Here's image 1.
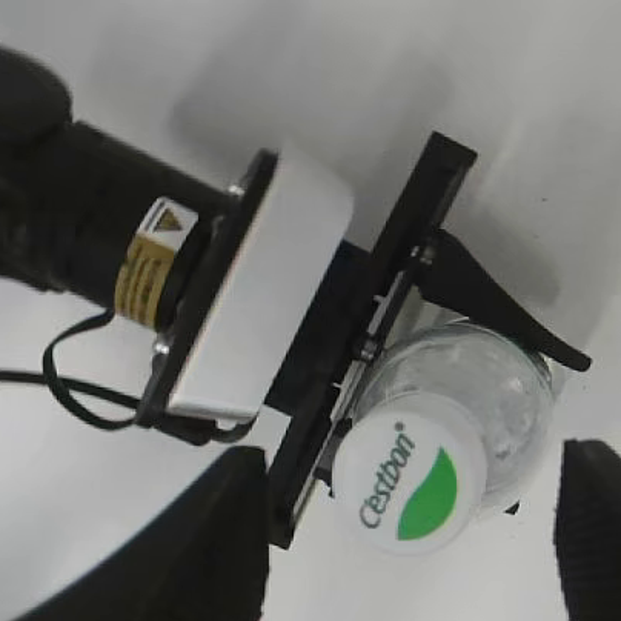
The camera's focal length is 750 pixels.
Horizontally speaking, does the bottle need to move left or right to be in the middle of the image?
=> left
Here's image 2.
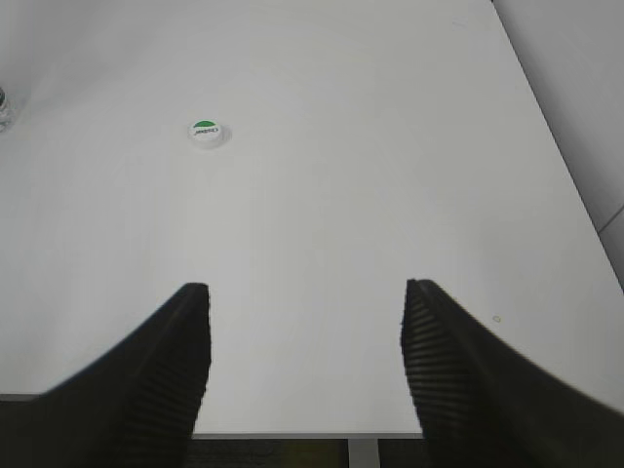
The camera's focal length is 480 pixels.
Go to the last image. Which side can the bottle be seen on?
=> left
